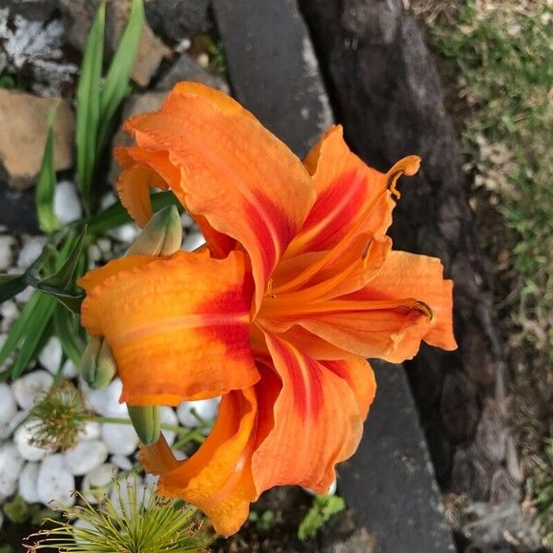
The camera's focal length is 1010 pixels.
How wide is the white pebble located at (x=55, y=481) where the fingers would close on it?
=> 25 millimeters
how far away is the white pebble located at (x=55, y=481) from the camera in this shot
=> Close to 505 millimeters.
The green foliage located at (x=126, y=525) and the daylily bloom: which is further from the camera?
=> Probably the green foliage.
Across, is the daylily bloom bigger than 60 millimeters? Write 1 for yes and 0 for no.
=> 1
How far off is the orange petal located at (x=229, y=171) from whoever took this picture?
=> The depth is 323 millimeters.
